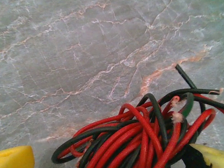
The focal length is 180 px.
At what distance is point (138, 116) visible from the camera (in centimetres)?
9.9

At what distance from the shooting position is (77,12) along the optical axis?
18.1 centimetres

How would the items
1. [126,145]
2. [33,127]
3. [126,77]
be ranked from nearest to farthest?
[126,145], [33,127], [126,77]

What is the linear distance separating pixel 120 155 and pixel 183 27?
15.0 cm

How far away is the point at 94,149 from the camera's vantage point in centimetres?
10.2

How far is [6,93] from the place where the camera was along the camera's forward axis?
0.148 m

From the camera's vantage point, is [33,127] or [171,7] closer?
[33,127]

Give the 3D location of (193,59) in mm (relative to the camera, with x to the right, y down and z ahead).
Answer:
(78, -23, 174)

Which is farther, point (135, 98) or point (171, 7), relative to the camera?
point (171, 7)

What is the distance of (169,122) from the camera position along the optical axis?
0.095 metres

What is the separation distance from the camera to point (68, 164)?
13.4 cm

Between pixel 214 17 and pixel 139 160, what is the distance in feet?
0.583

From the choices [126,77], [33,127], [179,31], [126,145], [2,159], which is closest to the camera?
[2,159]

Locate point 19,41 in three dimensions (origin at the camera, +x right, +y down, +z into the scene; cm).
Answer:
(-8.7, -4.0, 16.5)

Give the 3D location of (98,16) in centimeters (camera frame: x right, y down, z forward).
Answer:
(-1.4, -6.8, 18.1)

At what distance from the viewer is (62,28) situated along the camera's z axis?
0.568 ft

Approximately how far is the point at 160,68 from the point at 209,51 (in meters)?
0.054

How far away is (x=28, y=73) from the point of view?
155 mm

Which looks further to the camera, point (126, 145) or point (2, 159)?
point (126, 145)

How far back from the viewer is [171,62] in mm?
171

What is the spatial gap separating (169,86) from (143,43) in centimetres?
4.9

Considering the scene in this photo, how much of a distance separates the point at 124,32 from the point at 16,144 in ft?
0.451

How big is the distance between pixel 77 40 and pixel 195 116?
0.415ft
